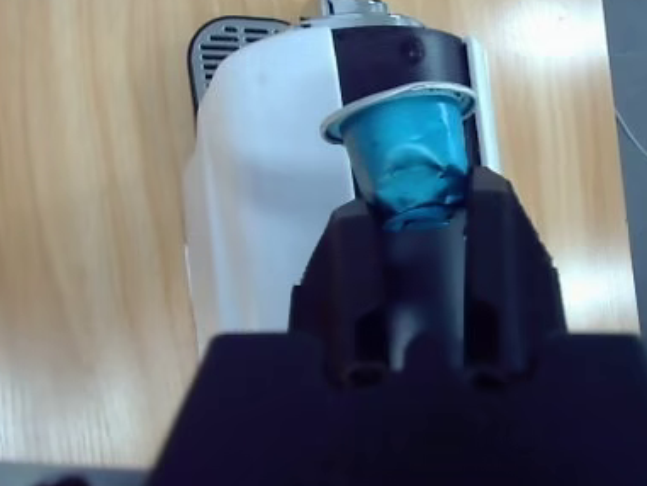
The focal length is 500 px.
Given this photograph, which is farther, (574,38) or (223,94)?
(574,38)

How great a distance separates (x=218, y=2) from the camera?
0.35 meters

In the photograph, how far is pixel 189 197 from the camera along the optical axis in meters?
0.31

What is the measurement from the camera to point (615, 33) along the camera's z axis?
1.47 meters

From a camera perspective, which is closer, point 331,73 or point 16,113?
point 331,73

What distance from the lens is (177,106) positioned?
34.3 centimetres

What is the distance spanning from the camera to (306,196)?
6.12 inches

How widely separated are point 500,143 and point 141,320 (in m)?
0.31

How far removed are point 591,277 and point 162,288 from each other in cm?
38.0

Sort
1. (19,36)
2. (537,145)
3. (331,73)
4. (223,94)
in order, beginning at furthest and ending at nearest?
(537,145)
(19,36)
(223,94)
(331,73)

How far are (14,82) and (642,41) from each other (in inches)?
71.46

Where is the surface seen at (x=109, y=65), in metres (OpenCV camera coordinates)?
(-0.127, -0.108, 0.330)

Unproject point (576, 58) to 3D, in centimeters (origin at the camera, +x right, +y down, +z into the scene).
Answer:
(24.7, -18.2, 45.4)

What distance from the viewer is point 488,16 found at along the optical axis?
420mm

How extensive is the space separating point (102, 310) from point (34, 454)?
0.280 ft

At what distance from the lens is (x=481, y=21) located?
417mm

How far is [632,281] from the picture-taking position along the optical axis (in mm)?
479

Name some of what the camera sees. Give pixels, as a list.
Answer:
- teal capsule (406, 148)
